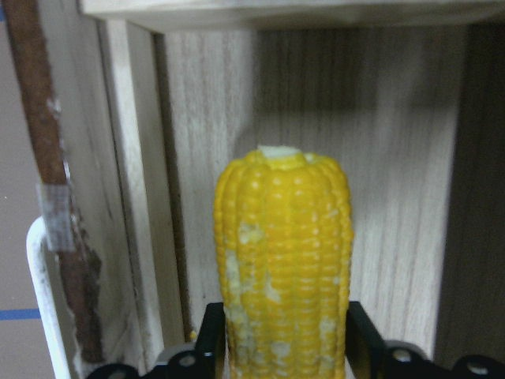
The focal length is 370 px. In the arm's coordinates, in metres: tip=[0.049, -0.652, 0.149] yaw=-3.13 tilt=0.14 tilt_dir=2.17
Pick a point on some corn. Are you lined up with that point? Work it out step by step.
Corn: at (282, 229)
Where the gripper would land: (283, 322)
Gap right in the picture ≈ -0.003 m
Gap up in the picture ≈ 0.053 m
Picture right, in the arm's axes = (cos(yaw), sin(yaw)) = (cos(-3.13), sin(-3.13)) = (-1.000, -0.012)
Picture up, in the arm's axes = (-sin(yaw), cos(yaw)) = (0.012, -1.000)
Move = gap right * picture right + gap up * picture up = -0.003 * (-1.000, -0.012) + 0.053 * (0.012, -1.000) = (0.004, -0.053) m
Goal = tip + move = (0.049, -0.652) + (0.004, -0.053) = (0.053, -0.705) m
Distance to move = sqrt(0.004^2 + (-0.053)^2) = 0.053 m
Lined up (within 0.02 m)? 0.053 >= 0.02, so no
